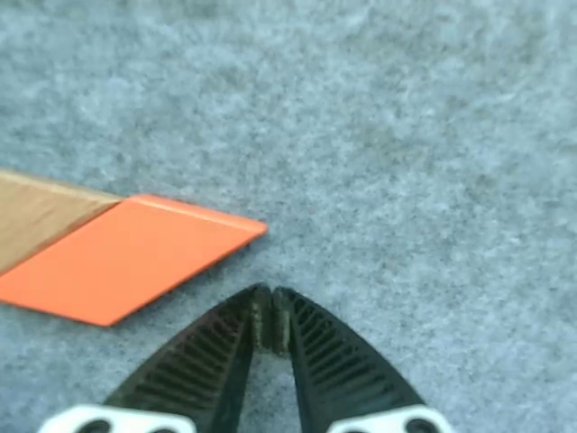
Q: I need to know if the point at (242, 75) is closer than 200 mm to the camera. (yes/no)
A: yes
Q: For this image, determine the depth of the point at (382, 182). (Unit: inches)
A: 4.4 in
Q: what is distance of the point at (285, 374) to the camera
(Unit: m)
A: 0.121 m
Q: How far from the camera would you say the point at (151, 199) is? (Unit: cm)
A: 10.2 cm
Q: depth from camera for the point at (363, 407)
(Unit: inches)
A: 3.1 in
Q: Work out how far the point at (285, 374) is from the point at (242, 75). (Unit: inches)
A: 3.4 in
